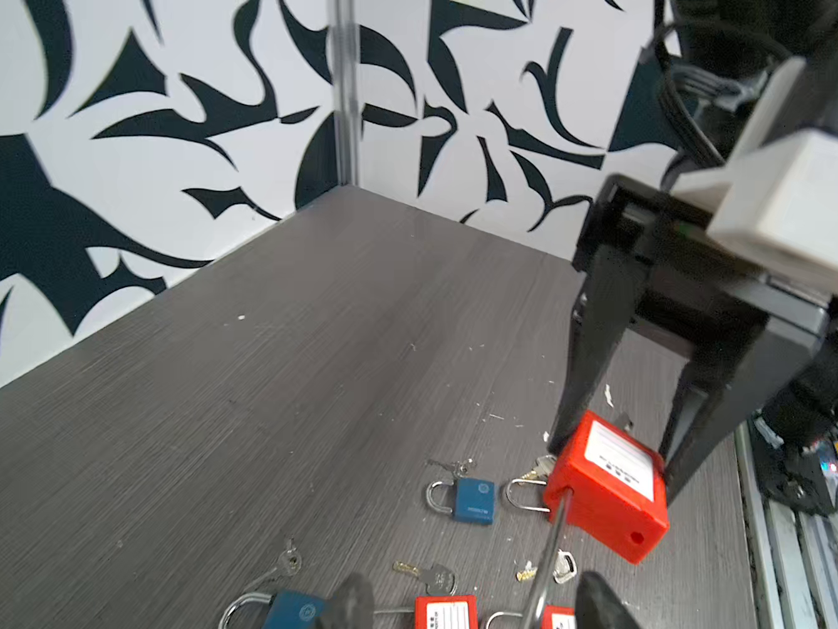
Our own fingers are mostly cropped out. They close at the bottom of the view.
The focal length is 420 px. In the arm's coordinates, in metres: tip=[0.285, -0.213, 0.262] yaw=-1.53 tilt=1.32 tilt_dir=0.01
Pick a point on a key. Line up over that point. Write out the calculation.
Key: at (439, 577)
Going straight down, the gripper lands: below the image
Gap right in the image: about 0.011 m
Gap up in the image: about 0.109 m
Image right, in the arm's axes = (cos(yaw), sin(yaw)) = (cos(-1.53), sin(-1.53)) = (0.041, -0.999)
Image up, in the arm's axes = (-sin(yaw), cos(yaw)) = (0.999, 0.041)
Move = gap right * image right + gap up * image up = 0.011 * (0.041, -0.999) + 0.109 * (0.999, 0.041) = (0.109, -0.007) m
New position = tip + move = (0.285, -0.213) + (0.109, -0.007) = (0.394, -0.220) m
Distance to move = sqrt(0.109^2 + (-0.007)^2) = 0.109 m
Lined up before the move (within 0.02 m)? 0.109 >= 0.02, so no
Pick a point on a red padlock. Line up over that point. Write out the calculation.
Red padlock: at (610, 471)
Going straight down, the gripper lands: below the image
Gap right in the image: about 0.054 m
Gap up in the image: about 0.049 m
Image right, in the arm's axes = (cos(yaw), sin(yaw)) = (cos(-1.53), sin(-1.53)) = (0.041, -0.999)
Image up, in the arm's axes = (-sin(yaw), cos(yaw)) = (0.999, 0.041)
Move = gap right * image right + gap up * image up = 0.054 * (0.041, -0.999) + 0.049 * (0.999, 0.041) = (0.051, -0.052) m
New position = tip + move = (0.285, -0.213) + (0.051, -0.052) = (0.336, -0.265) m
Distance to move = sqrt(0.051^2 + (-0.052)^2) = 0.073 m
Lined up before the move (within 0.02 m)? 0.073 >= 0.02, so no
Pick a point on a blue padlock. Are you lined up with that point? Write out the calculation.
Blue padlock: at (473, 510)
Going straight down, the gripper lands: below the image
Gap right in the image: about 0.037 m
Gap up in the image: about 0.159 m
Image right, in the arm's axes = (cos(yaw), sin(yaw)) = (cos(-1.53), sin(-1.53)) = (0.041, -0.999)
Image up, in the arm's axes = (-sin(yaw), cos(yaw)) = (0.999, 0.041)
Move = gap right * image right + gap up * image up = 0.037 * (0.041, -0.999) + 0.159 * (0.999, 0.041) = (0.160, -0.030) m
New position = tip + move = (0.285, -0.213) + (0.160, -0.030) = (0.445, -0.243) m
Distance to move = sqrt(0.160^2 + (-0.030)^2) = 0.163 m
Lined up (within 0.02 m)? 0.163 >= 0.02, so no
